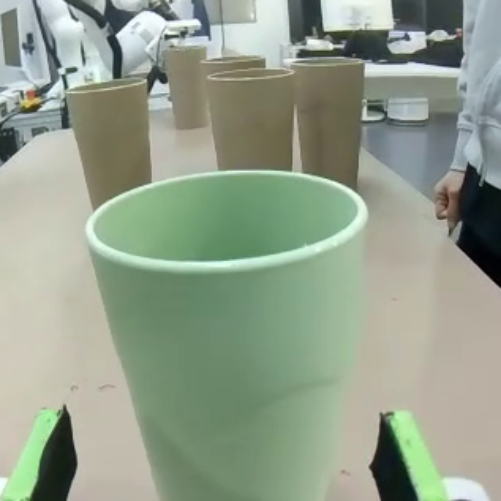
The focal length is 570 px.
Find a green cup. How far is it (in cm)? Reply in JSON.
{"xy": [233, 369], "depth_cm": 13.9}
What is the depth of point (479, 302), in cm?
41.5
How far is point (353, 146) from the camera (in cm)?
64.0
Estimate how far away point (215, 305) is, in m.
0.129
